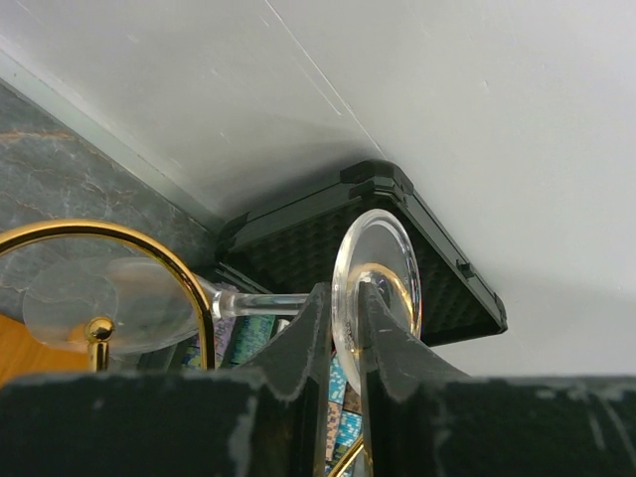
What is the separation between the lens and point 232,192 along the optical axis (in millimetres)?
502

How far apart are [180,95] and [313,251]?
194mm

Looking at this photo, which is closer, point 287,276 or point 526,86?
point 526,86

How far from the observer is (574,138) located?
1.049 feet

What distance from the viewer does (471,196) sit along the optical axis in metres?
0.41

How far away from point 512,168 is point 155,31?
31.1 cm

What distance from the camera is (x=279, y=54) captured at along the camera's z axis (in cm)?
32.7

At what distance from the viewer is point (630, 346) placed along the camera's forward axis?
0.57 meters

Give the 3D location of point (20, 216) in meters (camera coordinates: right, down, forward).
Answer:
(-0.248, -0.019, 0.379)

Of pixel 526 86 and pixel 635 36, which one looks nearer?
pixel 635 36

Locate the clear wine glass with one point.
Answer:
[254, 303]

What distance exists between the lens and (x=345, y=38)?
0.30m

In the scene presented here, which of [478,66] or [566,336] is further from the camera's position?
[566,336]

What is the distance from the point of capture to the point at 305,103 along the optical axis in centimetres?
36.3

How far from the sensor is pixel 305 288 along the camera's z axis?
0.52m

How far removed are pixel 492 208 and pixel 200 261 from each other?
12.80 inches

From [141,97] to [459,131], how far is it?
28.9 centimetres

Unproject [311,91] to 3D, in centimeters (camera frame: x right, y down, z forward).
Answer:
(-0.5, -11.9, 35.0)
